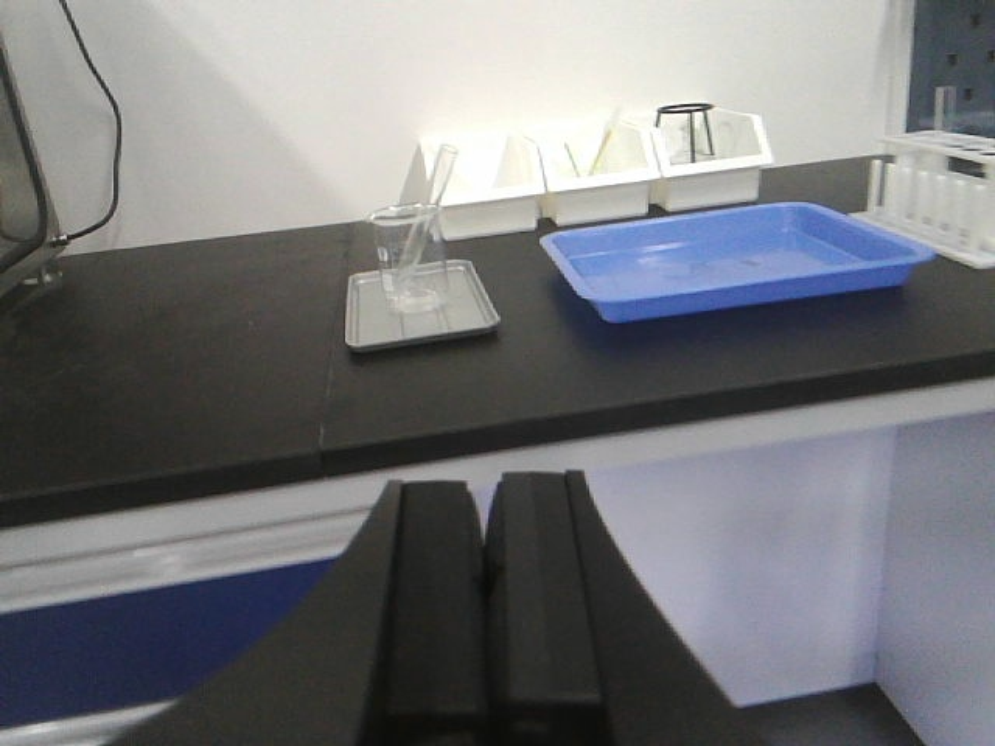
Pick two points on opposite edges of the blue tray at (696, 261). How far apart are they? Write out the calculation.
True span ≈ 33.0 cm
Opposite edges: (568, 279), (898, 235)
Apparent span = √((898 - 568)² + (279 - 235)²) = 333 px
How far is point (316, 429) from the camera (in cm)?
58.3
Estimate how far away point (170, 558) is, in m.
0.587
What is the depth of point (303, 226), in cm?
124.1
